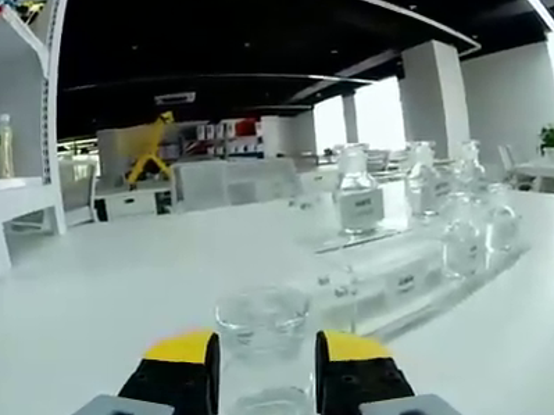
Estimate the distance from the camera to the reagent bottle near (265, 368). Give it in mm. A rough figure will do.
approximately 105 millimeters
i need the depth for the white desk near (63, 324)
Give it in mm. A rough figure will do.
approximately 235 millimeters
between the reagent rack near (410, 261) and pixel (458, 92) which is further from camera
pixel (458, 92)
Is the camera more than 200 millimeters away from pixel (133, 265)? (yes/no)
yes
